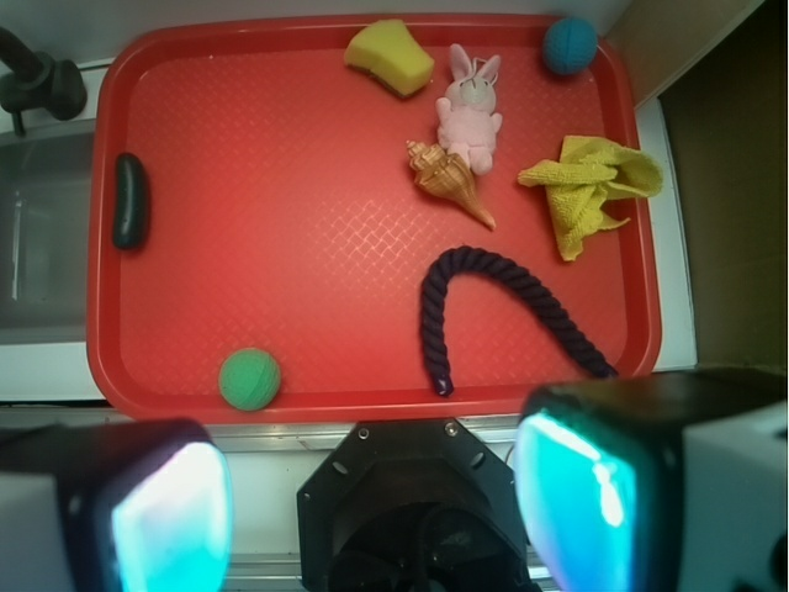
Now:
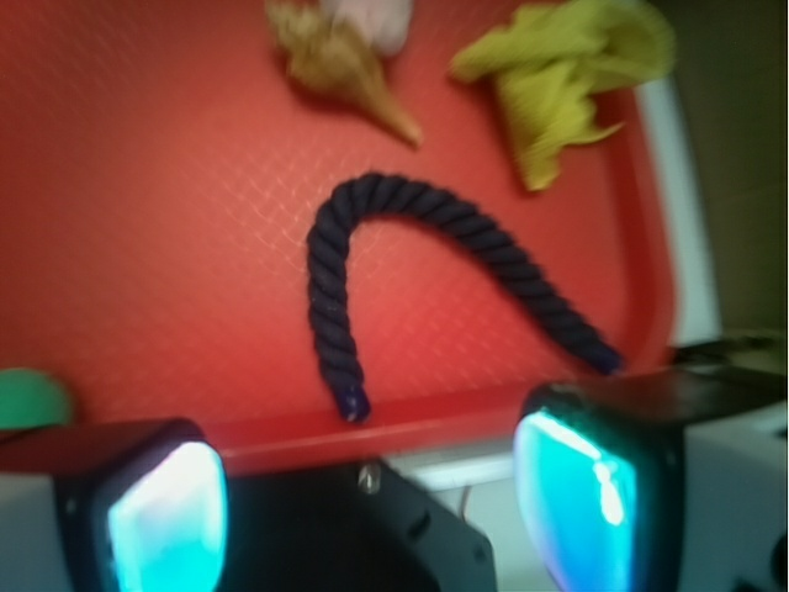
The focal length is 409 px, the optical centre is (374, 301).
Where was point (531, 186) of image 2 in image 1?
[565, 258]
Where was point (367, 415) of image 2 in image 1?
[451, 392]
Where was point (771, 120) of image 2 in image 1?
[735, 222]
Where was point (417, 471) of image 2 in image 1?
[478, 433]
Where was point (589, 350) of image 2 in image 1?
[595, 367]
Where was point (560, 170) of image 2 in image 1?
[584, 249]
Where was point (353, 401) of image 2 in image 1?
[443, 383]
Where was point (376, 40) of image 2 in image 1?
[473, 166]
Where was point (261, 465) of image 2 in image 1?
[388, 416]
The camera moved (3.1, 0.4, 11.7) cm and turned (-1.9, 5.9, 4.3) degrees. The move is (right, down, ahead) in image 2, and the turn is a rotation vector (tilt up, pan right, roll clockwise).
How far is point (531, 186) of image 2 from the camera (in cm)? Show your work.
Match in image 1: (565, 258)
Lens distortion: small
With the camera's turn undone = (565, 258) rotated by (1.9, -5.9, -4.3) degrees = (513, 234)
Shift in y = 234 - 186 = 48 px
Pixels from centre = 234 - 301 = -67 px
Depth = (focal length * move down - pixels from centre * move ahead) / shift = (409 * 0.4 - (-67) * 11.7) / 48 = (163.6 - (-783.9)) / 48 = 947.5 / 48 = 19.7 cm
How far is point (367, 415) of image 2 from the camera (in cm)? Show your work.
Match in image 1: (451, 392)
Lens distortion: small
With the camera's turn undone = (451, 392) rotated by (1.9, -5.9, -4.3) degrees = (414, 372)
Shift in x = 414 - 367 = 47 px
Pixels from centre = 414 - 374 = 40 px
Depth = (focal length * move right - pixels from centre * move ahead) / shift = (409 * 3.1 - 40 * 11.7) / 47 = (1267.9 - 468) / 47 = 799.9 / 47 = 17.0 cm
